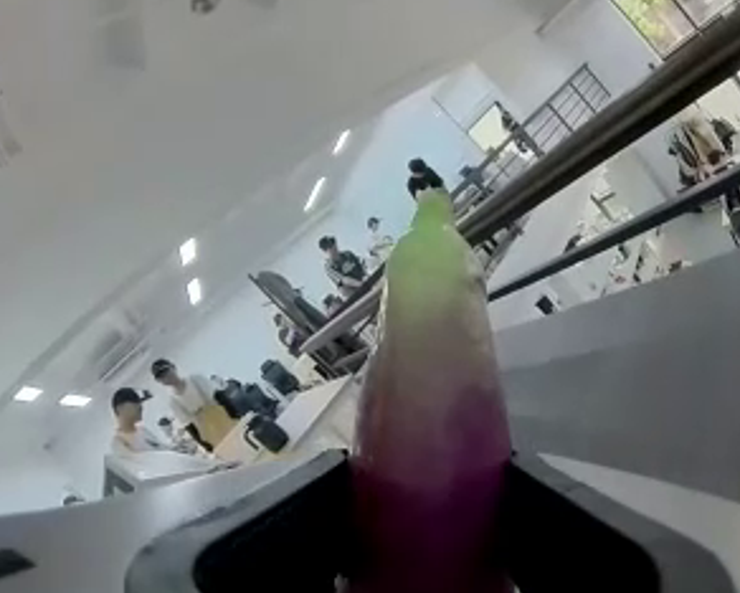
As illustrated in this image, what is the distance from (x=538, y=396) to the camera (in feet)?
1.931

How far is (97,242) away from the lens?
2.234 metres

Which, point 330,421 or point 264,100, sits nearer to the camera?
point 330,421

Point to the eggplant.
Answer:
[421,495]

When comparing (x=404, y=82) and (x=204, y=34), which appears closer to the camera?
(x=204, y=34)

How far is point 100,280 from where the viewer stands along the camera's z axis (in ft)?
7.181

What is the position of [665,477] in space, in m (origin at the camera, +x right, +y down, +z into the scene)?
(0.288, 0.191, 0.298)

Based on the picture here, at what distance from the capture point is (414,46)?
3899mm

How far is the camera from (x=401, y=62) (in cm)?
375.5

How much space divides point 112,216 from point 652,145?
8.188 meters

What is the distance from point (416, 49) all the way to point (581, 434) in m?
4.642

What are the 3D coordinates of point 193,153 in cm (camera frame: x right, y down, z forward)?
(-132.9, -103.3, 264.0)

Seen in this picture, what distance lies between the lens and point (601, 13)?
191.41 inches

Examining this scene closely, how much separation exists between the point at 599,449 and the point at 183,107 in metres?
3.292

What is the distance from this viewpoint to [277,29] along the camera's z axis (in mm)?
3145

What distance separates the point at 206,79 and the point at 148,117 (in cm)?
59.8

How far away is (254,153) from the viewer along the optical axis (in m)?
2.831
